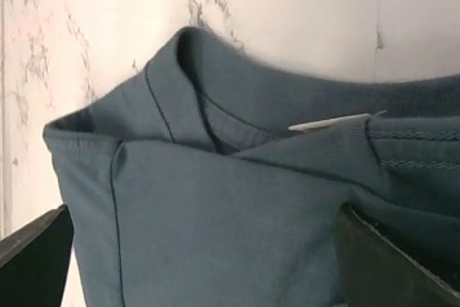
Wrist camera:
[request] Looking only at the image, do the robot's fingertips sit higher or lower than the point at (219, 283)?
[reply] The robot's fingertips are higher in the image.
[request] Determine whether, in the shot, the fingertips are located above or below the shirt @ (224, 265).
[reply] The fingertips appear above the shirt @ (224, 265) in the shot.
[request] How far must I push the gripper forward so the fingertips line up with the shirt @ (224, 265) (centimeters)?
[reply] About 1.1 centimeters along the axis.
